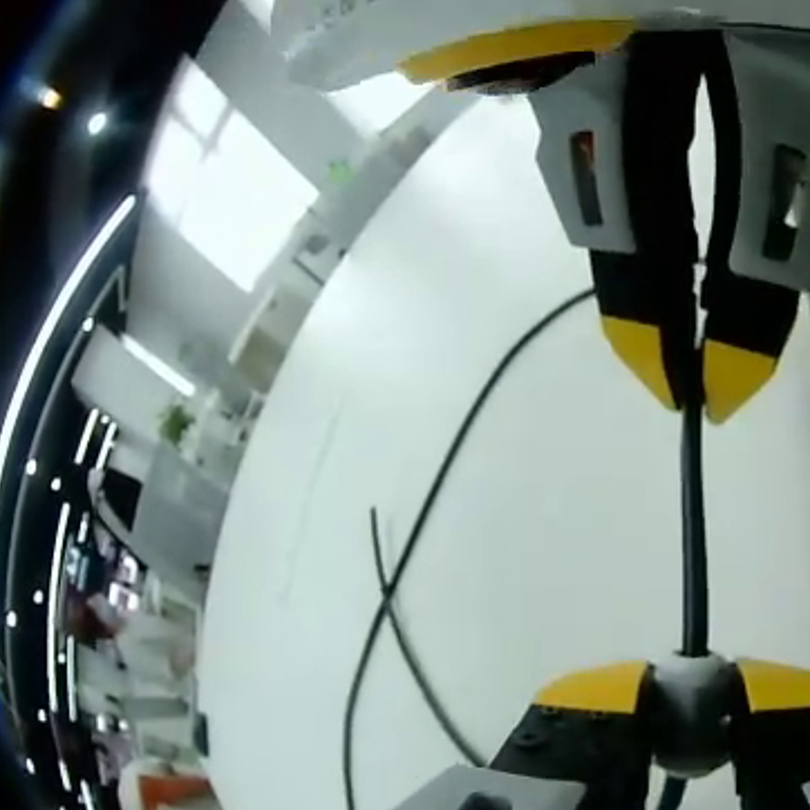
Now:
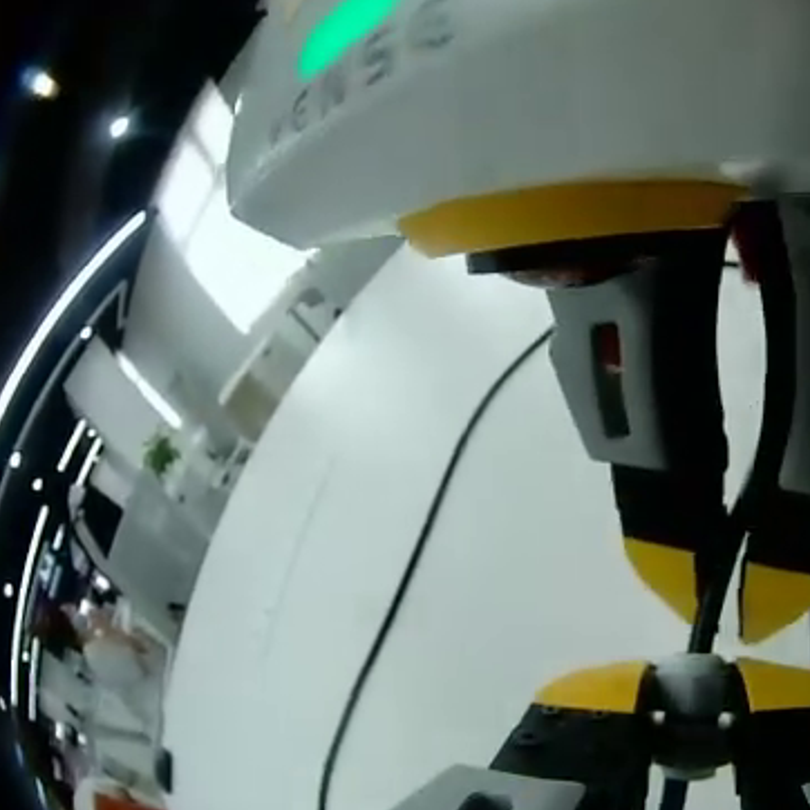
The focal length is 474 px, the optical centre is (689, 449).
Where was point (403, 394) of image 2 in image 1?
[413, 323]
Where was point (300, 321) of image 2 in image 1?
[304, 269]
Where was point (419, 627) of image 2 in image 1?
[437, 554]
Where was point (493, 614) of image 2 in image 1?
[510, 534]
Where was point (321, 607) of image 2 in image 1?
[339, 544]
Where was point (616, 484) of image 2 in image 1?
moved
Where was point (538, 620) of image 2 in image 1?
[555, 538]
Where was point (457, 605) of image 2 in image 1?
[474, 528]
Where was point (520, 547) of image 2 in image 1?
[536, 464]
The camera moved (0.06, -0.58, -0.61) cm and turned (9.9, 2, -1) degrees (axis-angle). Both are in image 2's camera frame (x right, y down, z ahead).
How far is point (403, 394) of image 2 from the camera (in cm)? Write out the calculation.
In image 1: (413, 323)
Lens distortion: too large to triangulate
Estimated depth ≈ 50.9 cm
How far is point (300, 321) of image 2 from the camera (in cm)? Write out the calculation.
In image 1: (304, 269)
Lens distortion: too large to triangulate
Estimated depth ≈ 226.9 cm
